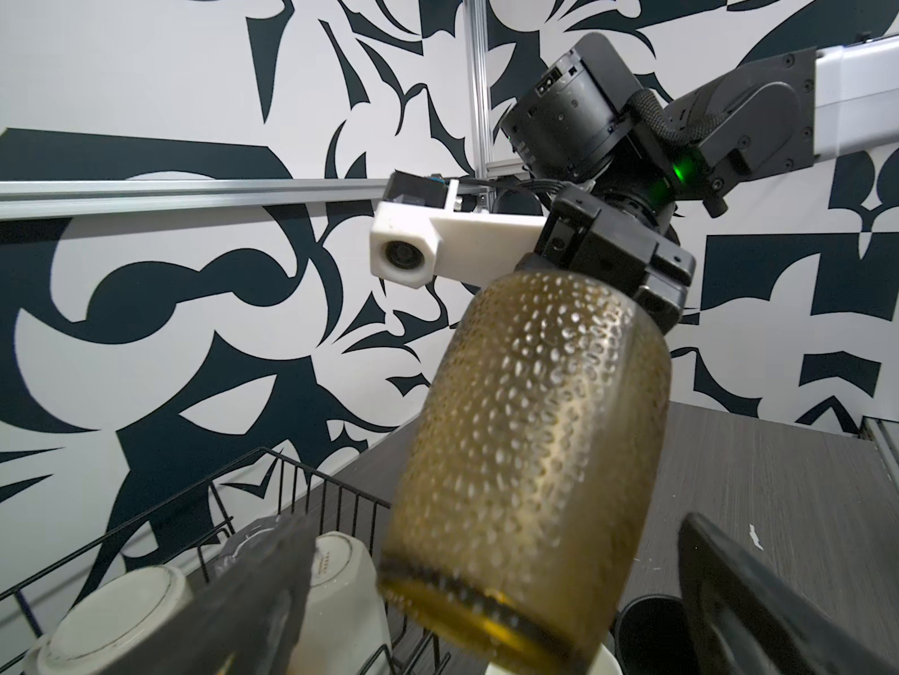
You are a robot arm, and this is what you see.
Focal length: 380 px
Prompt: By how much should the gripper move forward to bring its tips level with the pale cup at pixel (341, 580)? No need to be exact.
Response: ~10 centimetres

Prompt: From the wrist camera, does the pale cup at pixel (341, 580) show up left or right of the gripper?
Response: Left

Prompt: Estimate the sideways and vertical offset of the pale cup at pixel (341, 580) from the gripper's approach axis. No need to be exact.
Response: Left 10 centimetres, then down 18 centimetres

